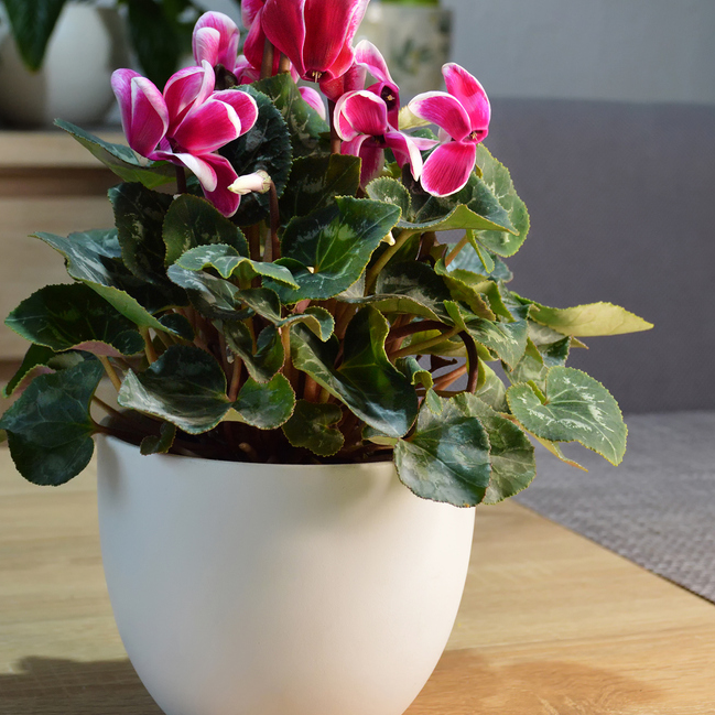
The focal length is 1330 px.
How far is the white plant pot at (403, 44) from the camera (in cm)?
221.9
